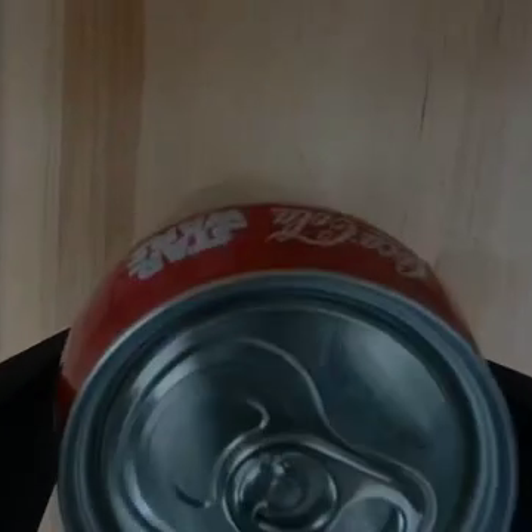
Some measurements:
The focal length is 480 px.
Is the can less than 60mm away from the gripper tips or not? Yes or no?
Yes
